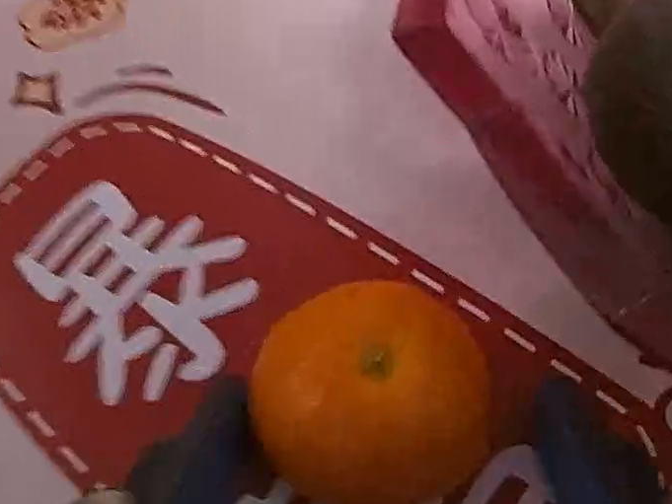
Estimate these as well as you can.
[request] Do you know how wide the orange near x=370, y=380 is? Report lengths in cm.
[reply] approximately 4.3 cm
